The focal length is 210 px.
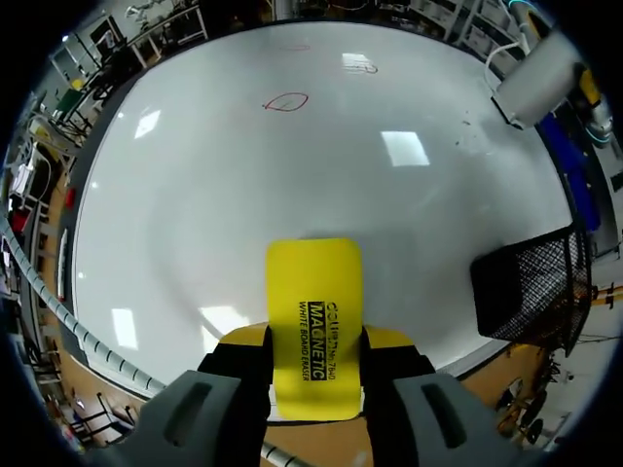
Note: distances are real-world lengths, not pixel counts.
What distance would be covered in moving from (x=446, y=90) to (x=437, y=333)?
0.300 m

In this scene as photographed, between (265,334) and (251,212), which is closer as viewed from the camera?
(265,334)

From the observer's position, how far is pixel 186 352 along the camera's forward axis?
11.9 centimetres

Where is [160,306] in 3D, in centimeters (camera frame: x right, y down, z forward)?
(-13.0, 5.7, 12.6)

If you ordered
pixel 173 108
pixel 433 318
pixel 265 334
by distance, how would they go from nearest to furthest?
pixel 265 334
pixel 433 318
pixel 173 108

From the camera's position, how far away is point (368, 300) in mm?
131

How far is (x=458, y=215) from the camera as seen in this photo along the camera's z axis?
5.74 inches

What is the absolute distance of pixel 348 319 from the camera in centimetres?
9.1

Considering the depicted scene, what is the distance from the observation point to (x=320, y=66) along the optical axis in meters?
0.188

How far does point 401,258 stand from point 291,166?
108mm

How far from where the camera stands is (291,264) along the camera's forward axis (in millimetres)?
97

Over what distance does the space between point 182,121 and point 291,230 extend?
190mm

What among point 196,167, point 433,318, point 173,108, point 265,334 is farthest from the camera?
point 173,108

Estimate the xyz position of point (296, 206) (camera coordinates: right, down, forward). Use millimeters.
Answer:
(-15, -23, 145)

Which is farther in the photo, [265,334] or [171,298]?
[171,298]

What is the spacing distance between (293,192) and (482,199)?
0.588 feet

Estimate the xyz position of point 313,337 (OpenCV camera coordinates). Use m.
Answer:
(-0.001, 0.047, 0.089)

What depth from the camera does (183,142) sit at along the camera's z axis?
162mm

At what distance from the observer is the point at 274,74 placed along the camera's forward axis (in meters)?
0.184

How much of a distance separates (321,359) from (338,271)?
0.145 feet

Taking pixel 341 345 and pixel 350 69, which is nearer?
pixel 341 345

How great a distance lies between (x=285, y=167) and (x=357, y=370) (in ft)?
0.476

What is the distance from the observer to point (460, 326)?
12.6 centimetres
